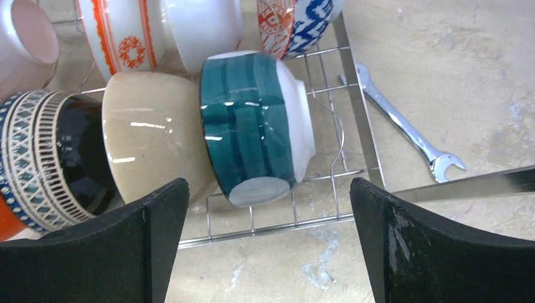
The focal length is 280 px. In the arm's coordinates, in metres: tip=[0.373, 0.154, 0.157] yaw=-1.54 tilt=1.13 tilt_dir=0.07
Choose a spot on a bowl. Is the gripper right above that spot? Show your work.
Bowl: pixel (258, 135)
Going straight down, the gripper lands at: (272, 188)
Gap right in the picture ≈ -0.006 m
Gap up in the picture ≈ 0.028 m
Picture right, in the arm's axes = (cos(yaw), sin(yaw)) = (cos(-1.54), sin(-1.54)) = (0.031, -1.000)
Picture up, in the arm's axes = (-sin(yaw), cos(yaw)) = (1.000, 0.031)
Move = gap right × picture right + gap up × picture up = -0.006 × (0.031, -1.000) + 0.028 × (1.000, 0.031) = (0.028, 0.007) m
Goal = tip + move = (0.373, 0.154) + (0.028, 0.007) = (0.401, 0.161) m
Distance to move = √(0.028² + 0.007²) = 0.029 m
Lined up (within 0.02 m)? 0.029 ≥ 0.02, so no
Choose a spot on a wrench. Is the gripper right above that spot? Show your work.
Wrench: pixel (441, 159)
Going straight down, the gripper lands at: (272, 188)
Gap right in the picture ≈ 0.170 m
Gap up in the picture ≈ 0.043 m
Picture right, in the arm's axes = (cos(yaw), sin(yaw)) = (cos(-1.54), sin(-1.54)) = (0.031, -1.000)
Picture up, in the arm's axes = (-sin(yaw), cos(yaw)) = (1.000, 0.031)
Move = gap right × picture right + gap up × picture up = 0.170 × (0.031, -1.000) + 0.043 × (1.000, 0.031) = (0.048, -0.169) m
Goal = tip + move = (0.373, 0.154) + (0.048, -0.169) = (0.421, -0.015) m
Distance to move = √(0.048² + (-0.169)²) = 0.176 m
Lined up (within 0.02 m)? 0.176 ≥ 0.02, so no
